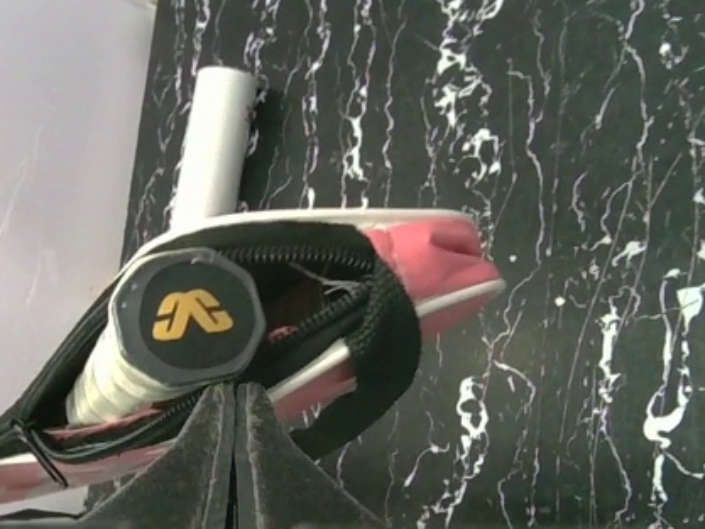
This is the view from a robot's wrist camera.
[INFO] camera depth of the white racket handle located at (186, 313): 0.150 m.
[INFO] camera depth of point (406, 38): 0.663 m.
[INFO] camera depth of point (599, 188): 0.514 m.
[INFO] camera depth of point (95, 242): 0.965 m.
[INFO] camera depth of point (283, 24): 0.791 m.
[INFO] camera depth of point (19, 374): 0.875 m.
